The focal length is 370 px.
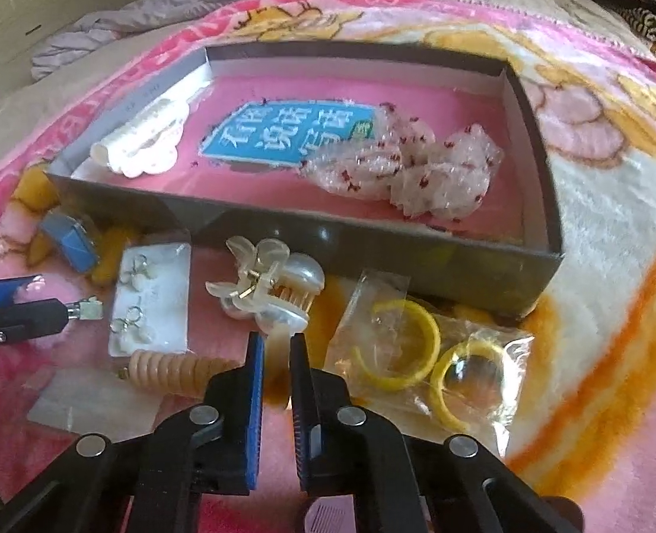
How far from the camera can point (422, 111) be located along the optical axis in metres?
0.256

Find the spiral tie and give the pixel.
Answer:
(175, 372)

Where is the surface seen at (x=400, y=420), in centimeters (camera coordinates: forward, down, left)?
(13.5, 6.1, -3.0)

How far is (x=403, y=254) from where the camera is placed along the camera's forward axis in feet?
0.457

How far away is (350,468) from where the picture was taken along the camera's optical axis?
6.8 centimetres

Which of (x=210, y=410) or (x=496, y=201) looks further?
(x=496, y=201)

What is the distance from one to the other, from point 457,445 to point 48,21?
2606 mm

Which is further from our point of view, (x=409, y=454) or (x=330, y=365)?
(x=330, y=365)

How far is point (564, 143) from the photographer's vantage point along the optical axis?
231 millimetres

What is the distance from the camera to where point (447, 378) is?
0.134 metres

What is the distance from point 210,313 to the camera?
16.5 cm

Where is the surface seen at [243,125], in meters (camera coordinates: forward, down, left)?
(0.256, -0.107, 0.062)

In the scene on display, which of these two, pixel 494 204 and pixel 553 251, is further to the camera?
pixel 494 204

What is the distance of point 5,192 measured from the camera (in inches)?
10.55

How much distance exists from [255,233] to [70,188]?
0.442 ft

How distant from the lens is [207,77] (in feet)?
1.083

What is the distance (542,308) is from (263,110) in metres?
0.240

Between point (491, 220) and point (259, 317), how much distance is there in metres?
0.130
